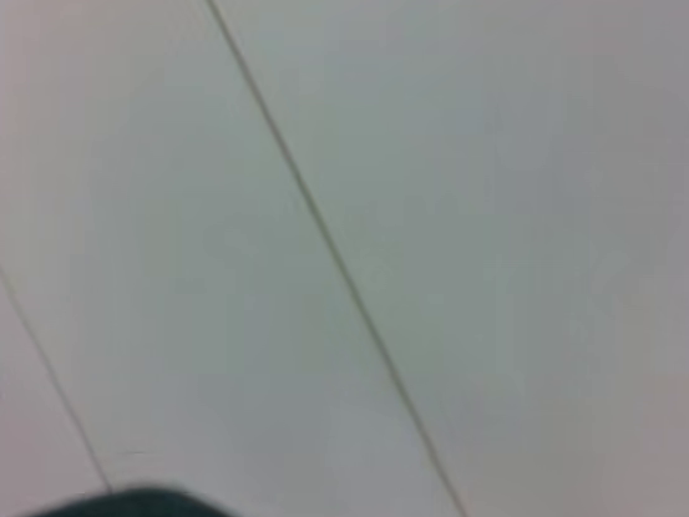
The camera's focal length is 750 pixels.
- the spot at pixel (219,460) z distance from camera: 647 mm.
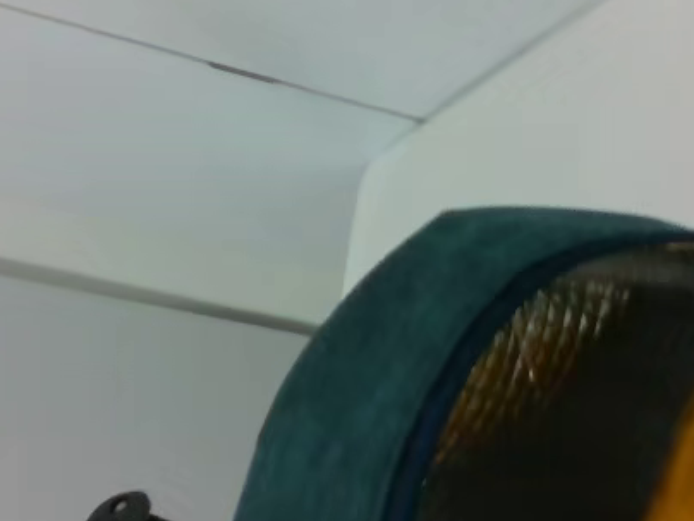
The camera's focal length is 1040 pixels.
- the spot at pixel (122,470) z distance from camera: 1204 mm.
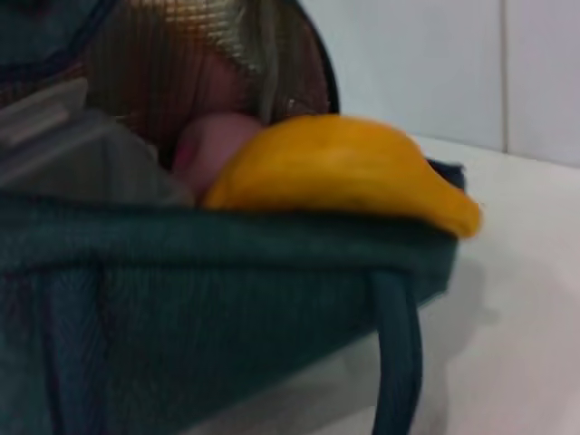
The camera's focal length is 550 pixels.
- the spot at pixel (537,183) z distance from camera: 383 mm.
